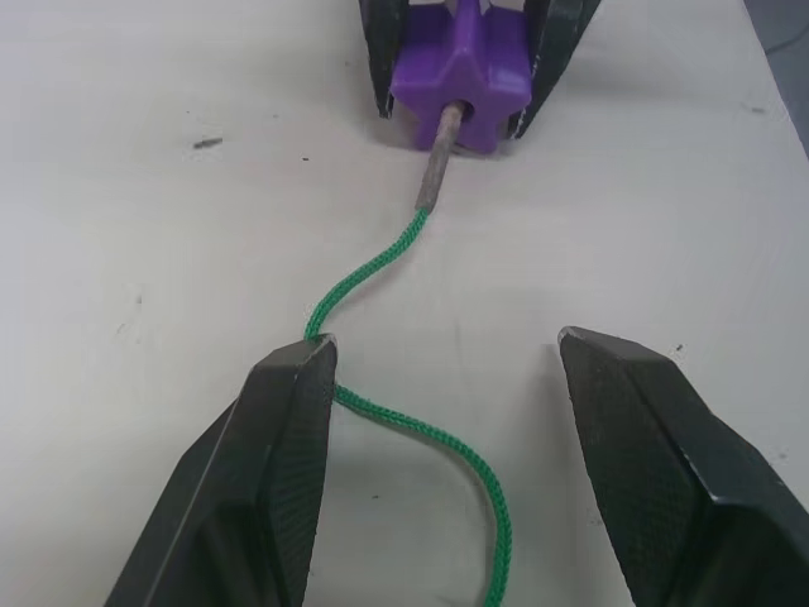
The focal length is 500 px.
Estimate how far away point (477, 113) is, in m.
0.114
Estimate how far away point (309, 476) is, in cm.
7.2
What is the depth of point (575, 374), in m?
0.085
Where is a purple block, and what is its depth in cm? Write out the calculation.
Position in the image: (470, 57)
Opposite edges: (393, 76), (530, 76)
Size in pixels = 530 - 393 = 137 px
Real size ≈ 3.0 cm
Depth = focal length * real size / size in pixels = 500 * 3.0 / 137 = 10.9 cm
